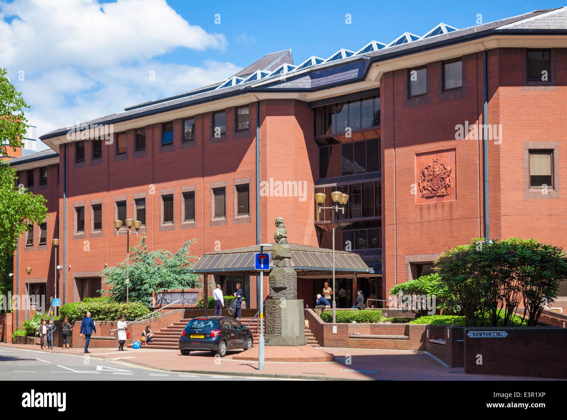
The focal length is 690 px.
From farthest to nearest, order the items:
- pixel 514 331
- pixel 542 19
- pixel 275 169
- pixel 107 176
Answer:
pixel 107 176 > pixel 275 169 > pixel 542 19 > pixel 514 331

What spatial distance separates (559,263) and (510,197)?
11.4 m

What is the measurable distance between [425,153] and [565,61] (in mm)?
7322

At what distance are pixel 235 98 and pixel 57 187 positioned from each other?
19578 mm

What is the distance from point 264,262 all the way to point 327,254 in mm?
13493

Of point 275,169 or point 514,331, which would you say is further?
point 275,169

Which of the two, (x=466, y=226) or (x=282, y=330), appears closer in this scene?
(x=282, y=330)

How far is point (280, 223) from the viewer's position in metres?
24.0

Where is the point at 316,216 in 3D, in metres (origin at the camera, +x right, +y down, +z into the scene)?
(1.90, 0.38, 39.28)

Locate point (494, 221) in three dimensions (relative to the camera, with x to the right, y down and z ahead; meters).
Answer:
(9.27, 0.51, 30.27)

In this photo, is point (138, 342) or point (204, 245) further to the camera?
point (204, 245)

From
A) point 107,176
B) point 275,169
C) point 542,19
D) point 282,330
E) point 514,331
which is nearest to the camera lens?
point 514,331

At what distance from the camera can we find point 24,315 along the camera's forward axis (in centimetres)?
5231

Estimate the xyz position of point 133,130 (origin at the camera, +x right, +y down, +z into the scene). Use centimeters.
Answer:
(-976, -517, 4484)

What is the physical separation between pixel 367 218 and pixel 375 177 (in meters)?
2.28

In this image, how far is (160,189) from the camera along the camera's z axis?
4300 centimetres

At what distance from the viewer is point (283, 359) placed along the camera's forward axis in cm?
2116

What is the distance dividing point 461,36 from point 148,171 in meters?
21.4

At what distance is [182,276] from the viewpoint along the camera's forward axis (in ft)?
127

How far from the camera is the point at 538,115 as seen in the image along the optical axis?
30.5 meters

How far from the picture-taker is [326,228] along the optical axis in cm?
3909

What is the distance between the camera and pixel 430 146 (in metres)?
32.6

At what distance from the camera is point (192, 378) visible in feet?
56.7
